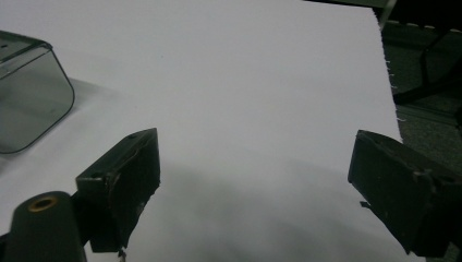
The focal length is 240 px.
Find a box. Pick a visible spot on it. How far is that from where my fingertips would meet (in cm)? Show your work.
Where the fingertips would meet: at (249, 149), depth ≈ 11.2 cm
Box: at (29, 93), depth ≈ 14.3 cm
Ahead = object depth − fingertip depth = 14.3 − 11.2 = 3.1 cm
Right of the fingertips ≈ -13.1 cm
Down from the fingertips ≈ -3.1 cm
Straight-line distance = √(ahead² + right² + down²) = √(3.1² + (-13.1)² + (-3.1)²) = 13.8 cm
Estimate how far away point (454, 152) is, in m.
0.973
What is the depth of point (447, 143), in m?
1.002
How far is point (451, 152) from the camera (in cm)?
97.3
